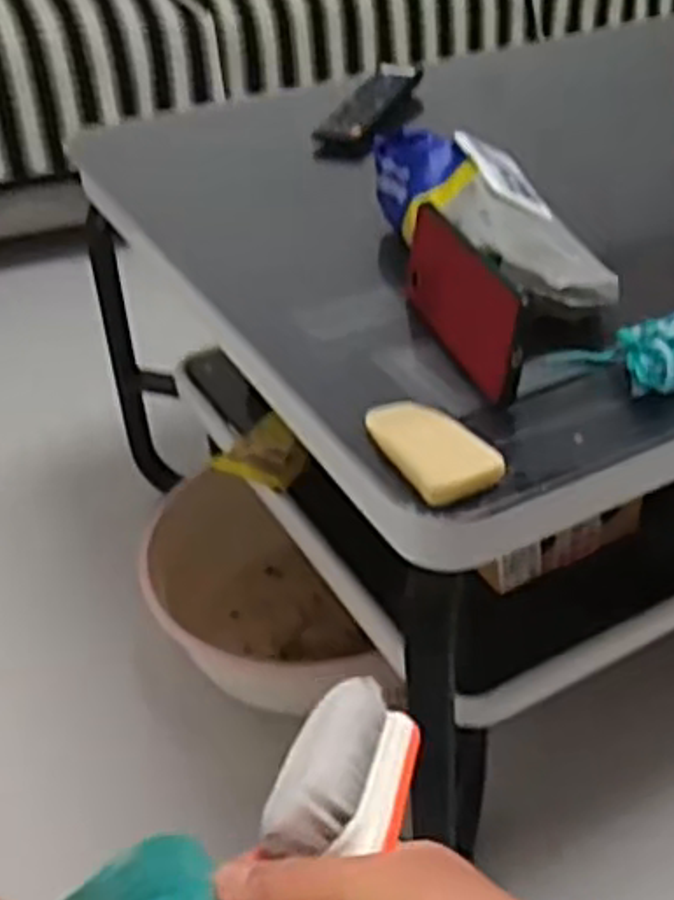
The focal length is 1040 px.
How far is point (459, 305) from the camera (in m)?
0.68
